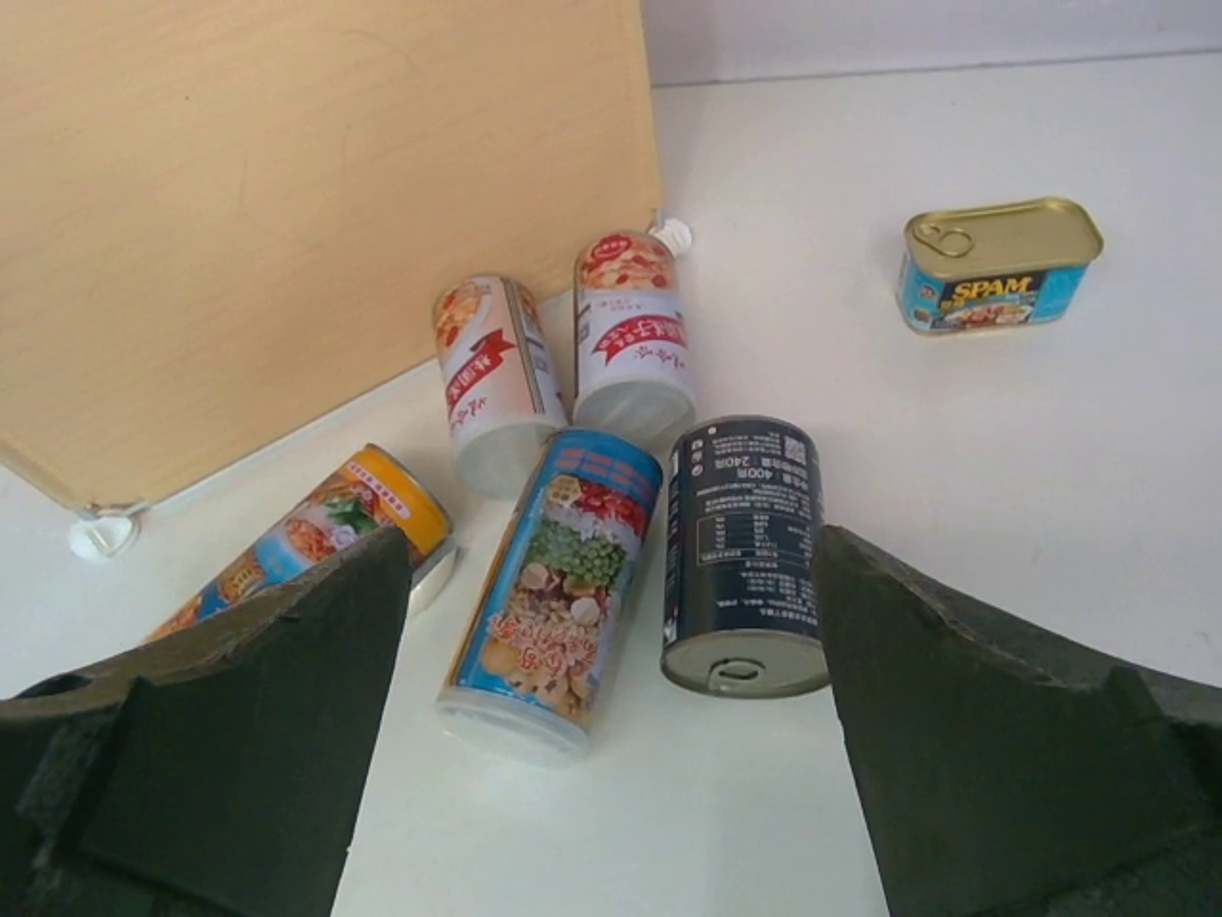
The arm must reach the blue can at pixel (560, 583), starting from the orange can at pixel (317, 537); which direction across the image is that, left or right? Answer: right
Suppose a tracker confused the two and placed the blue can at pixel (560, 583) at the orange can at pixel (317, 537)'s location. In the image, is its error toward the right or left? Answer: left
